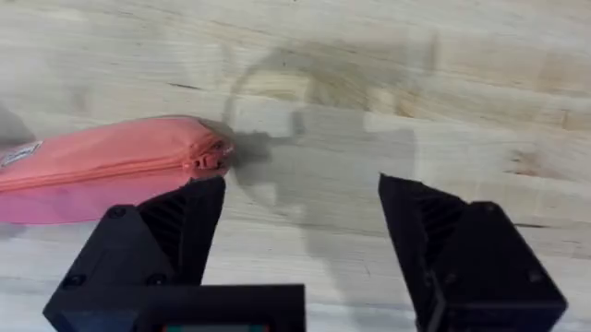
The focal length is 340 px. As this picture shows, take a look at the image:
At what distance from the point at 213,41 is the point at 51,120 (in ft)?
0.59

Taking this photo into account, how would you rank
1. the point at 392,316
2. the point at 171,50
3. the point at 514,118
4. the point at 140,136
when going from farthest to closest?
1. the point at 392,316
2. the point at 514,118
3. the point at 171,50
4. the point at 140,136

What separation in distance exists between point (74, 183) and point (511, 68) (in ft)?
1.40

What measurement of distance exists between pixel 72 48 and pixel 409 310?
1.500 ft

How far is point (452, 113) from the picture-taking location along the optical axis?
1.177ft

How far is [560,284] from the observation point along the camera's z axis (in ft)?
1.32

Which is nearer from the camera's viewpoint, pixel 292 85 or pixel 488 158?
pixel 292 85

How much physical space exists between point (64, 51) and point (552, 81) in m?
0.50

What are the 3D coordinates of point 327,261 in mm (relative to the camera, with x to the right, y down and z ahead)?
(31, 114, 382)

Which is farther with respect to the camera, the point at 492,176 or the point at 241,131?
the point at 492,176

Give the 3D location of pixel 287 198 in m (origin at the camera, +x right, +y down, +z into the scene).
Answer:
(-0.013, 0.041, 0.366)

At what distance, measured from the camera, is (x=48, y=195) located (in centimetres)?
27.1

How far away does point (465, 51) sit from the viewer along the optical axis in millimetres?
347

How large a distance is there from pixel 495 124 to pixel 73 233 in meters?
0.47

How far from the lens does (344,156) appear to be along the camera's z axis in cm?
36.1

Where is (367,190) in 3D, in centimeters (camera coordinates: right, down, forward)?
(7.5, 3.2, 36.9)

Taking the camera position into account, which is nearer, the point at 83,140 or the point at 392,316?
the point at 83,140

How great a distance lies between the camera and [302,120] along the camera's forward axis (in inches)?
13.81

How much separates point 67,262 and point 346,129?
33.4cm

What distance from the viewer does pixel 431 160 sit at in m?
0.37

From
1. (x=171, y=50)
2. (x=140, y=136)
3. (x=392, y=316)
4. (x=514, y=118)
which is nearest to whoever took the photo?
(x=140, y=136)

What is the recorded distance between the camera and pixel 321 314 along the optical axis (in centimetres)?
39.4

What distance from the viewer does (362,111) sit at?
353 mm
